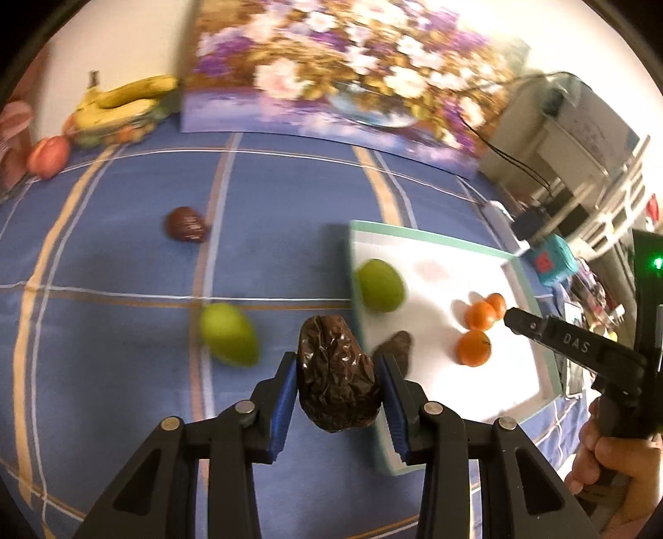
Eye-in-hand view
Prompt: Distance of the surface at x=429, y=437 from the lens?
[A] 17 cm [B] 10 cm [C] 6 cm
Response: C

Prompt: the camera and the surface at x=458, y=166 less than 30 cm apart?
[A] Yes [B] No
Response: B

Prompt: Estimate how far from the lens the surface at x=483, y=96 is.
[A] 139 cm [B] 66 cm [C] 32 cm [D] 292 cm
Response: C

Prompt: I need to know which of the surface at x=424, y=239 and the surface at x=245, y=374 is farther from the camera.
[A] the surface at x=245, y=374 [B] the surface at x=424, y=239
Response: B

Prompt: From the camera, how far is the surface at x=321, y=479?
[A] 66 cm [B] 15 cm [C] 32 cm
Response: B

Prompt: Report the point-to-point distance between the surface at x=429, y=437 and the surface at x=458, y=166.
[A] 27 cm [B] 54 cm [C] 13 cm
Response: B

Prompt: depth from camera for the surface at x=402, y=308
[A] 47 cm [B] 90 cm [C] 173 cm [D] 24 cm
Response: D

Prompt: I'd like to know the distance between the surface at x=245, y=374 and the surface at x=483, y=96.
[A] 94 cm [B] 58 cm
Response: B

